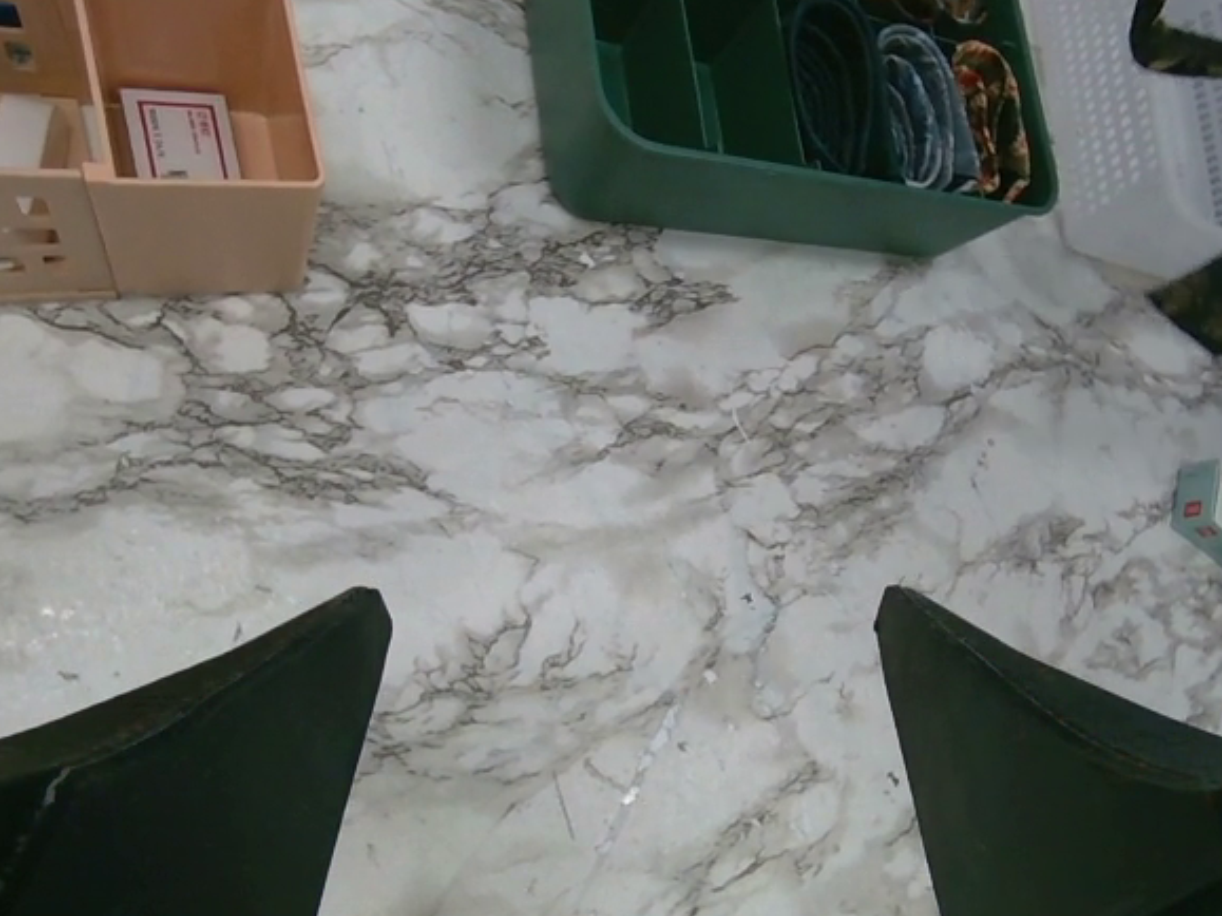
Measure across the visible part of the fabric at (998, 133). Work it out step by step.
Real size ≈ 10.1 cm
Edge pixels: (978, 43), (1013, 200)
Size in pixels = √((1013 − 978)² + (200 − 43)²) = 161 px
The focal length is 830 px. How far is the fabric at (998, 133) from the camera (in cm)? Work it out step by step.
Depth = focal length × real size ÷ size in pixels = 830 × 10.1 ÷ 161 = 52.1 cm
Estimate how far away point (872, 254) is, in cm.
53.1
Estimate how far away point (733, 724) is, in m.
0.423
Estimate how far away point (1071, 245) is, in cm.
63.5
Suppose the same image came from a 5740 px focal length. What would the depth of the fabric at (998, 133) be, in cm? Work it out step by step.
Depth = focal length × real size ÷ size in pixels = 5740 × 10.1 ÷ 161 = 360.1 cm
